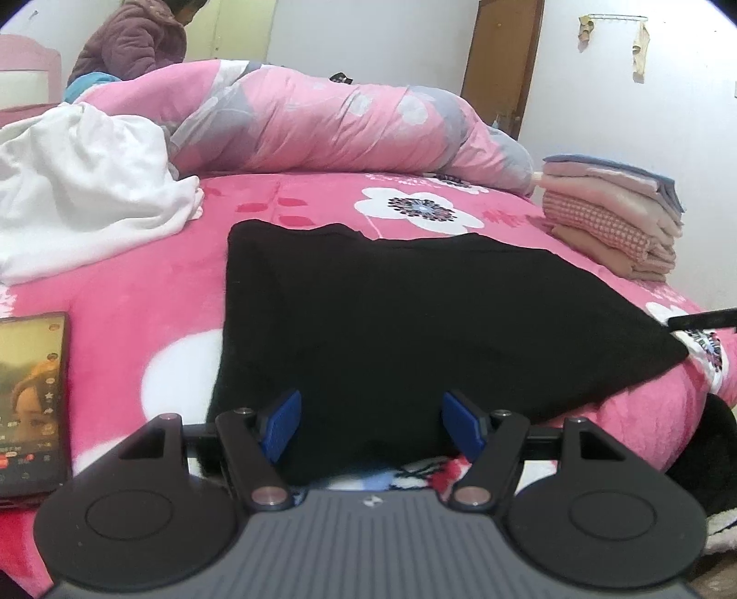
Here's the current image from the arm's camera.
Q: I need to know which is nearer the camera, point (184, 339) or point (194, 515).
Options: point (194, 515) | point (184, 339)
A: point (194, 515)
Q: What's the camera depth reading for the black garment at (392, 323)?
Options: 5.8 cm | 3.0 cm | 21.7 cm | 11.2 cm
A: 21.7 cm
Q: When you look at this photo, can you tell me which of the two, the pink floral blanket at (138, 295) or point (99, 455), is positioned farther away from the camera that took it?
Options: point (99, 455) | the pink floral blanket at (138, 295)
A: the pink floral blanket at (138, 295)
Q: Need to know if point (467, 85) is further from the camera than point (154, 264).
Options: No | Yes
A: Yes
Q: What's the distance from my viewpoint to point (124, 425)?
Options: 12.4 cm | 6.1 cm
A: 12.4 cm
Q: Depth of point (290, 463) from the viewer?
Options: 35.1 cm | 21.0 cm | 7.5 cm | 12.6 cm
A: 12.6 cm
